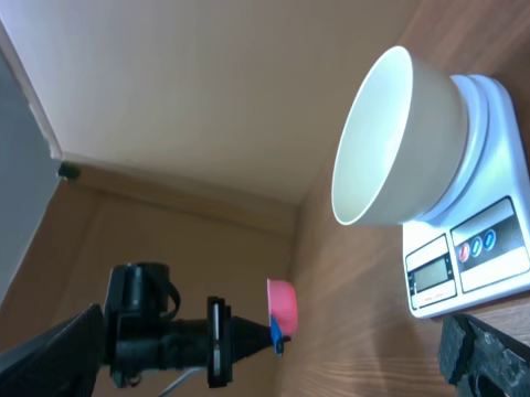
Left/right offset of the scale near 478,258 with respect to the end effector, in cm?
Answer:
15.1 centimeters to the right
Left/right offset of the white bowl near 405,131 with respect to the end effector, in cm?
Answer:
8.9 centimeters to the right
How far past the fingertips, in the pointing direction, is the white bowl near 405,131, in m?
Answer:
0.178 meters
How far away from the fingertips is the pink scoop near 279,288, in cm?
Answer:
36.5 centimeters
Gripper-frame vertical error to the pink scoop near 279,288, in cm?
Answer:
22.0 centimeters down
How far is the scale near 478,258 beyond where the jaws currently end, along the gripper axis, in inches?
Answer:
6.1 inches
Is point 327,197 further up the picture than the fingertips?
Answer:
yes
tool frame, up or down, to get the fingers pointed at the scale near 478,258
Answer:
down
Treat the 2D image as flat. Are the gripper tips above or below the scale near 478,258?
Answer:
below
